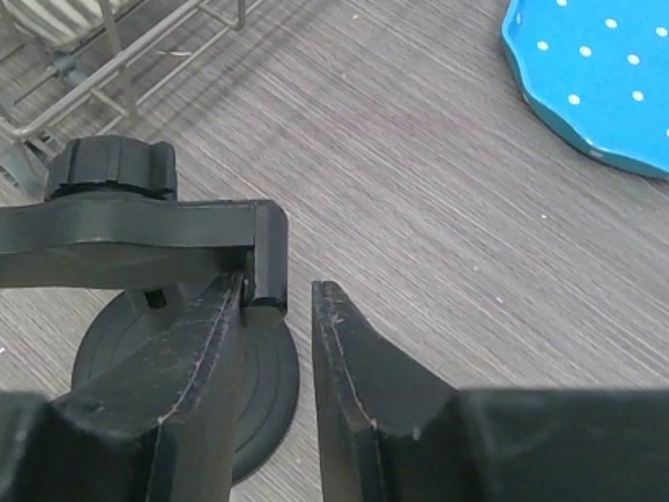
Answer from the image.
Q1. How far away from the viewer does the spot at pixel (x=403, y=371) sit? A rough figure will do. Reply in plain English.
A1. The spot at pixel (x=403, y=371) sits about 9 centimeters away.

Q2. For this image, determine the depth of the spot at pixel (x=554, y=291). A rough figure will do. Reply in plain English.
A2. The camera is 37 centimeters from the spot at pixel (x=554, y=291).

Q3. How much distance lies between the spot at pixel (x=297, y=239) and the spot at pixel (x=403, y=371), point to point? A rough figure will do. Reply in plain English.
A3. Around 27 centimeters, point to point.

